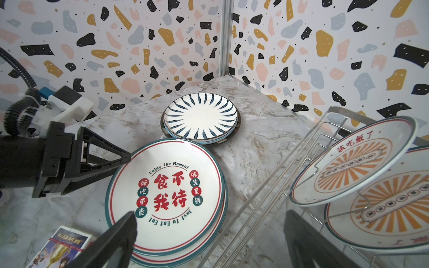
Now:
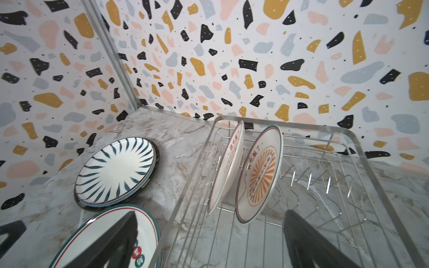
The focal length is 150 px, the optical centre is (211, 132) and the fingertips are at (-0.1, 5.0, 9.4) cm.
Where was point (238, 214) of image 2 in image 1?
[332, 230]
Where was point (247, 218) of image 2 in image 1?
[354, 240]
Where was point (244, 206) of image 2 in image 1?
[344, 226]
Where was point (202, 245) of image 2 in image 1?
[267, 234]
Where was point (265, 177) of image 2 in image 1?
[407, 209]
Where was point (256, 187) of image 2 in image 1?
[379, 212]
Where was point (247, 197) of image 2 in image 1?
[351, 217]
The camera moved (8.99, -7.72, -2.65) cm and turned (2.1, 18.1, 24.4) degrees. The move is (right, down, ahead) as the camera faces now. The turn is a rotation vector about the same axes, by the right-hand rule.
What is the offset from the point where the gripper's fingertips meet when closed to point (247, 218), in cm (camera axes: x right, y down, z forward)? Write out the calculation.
Match in image 1: (354, 240)
Lens distortion: small
Without the rotation = (354, 240) rotated by (-2.1, -18.1, -24.4) degrees = (309, 176)
Shift in x = 309 - 247 = 62 px
Pixels from centre = 309 - 211 = 98 px
Depth = (focal length · move right - pixels from centre · move ahead) / shift = (150 · 8.99 - 98 · (-2.65)) / 62 = (1348.5 - (-259.7)) / 62 = 1608.2 / 62 = 25.9 cm
Right of the camera ≈ 6.3 cm
Down from the camera ≈ 13.8 cm
Offset = (right, down, depth) - fingertips = (6.3, 13.8, 25.9) - (-0.1, 5.0, 9.4) = (6.4, 8.8, 16.5) cm
Between the fingers? no
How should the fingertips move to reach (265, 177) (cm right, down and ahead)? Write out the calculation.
Match in image 1: (407, 209)
Lens distortion: small
Without the rotation = (407, 209) rotated by (-2.1, -18.1, -24.4) degrees = (325, 137)
Shift in x = 325 - 265 = 60 px
Pixels from centre = 325 - 211 = 114 px
Depth = (focal length · move right - pixels from centre · move ahead) / shift = (150 · 8.99 - 114 · (-2.65)) / 60 = (1348.5 - (-302.1)) / 60 = 1650.6 / 60 = 27.5 cm
Right of the camera ≈ 9.9 cm
Down from the camera ≈ 7.7 cm
Offset = (right, down, depth) - fingertips = (9.9, 7.7, 27.5) - (-0.1, 5.0, 9.4) = (10.0, 2.7, 18.1) cm
Between the fingers? no
